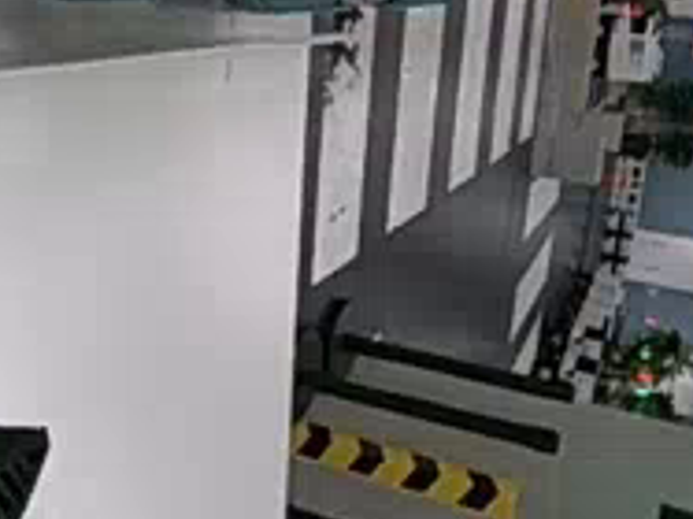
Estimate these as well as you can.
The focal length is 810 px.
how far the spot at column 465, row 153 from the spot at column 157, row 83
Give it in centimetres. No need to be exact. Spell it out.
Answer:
four hundred eight centimetres
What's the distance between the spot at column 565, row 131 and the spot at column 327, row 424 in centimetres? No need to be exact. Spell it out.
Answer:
four hundred seventy-five centimetres
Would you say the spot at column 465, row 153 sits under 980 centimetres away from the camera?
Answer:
yes
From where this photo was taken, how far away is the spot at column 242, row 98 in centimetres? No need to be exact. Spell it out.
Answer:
sixty-two centimetres
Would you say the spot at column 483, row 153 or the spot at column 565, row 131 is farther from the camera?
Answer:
the spot at column 565, row 131
